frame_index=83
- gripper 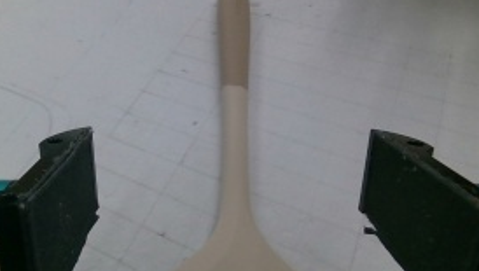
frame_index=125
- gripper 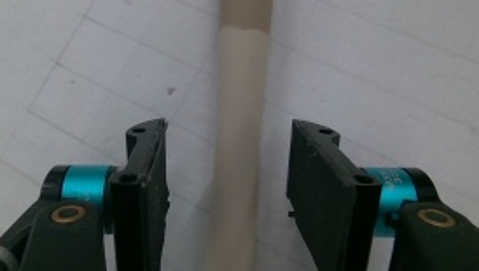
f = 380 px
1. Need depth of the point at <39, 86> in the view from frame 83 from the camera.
24.0 centimeters
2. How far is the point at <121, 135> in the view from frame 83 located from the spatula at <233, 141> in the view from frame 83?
6.6 centimeters
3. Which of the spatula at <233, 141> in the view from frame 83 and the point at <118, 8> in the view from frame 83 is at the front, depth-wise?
The spatula at <233, 141> in the view from frame 83
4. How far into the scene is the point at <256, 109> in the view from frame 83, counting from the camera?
22.7 centimeters
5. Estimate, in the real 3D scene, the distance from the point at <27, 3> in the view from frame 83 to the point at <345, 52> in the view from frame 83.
25.6 centimeters
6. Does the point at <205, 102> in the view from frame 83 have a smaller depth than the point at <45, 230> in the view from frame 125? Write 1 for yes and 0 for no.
0
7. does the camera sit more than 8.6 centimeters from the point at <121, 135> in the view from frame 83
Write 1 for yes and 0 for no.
1
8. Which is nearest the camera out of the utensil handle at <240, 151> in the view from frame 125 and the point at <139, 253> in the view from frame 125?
The point at <139, 253> in the view from frame 125
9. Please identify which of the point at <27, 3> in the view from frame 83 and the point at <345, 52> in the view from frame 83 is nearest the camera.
The point at <345, 52> in the view from frame 83
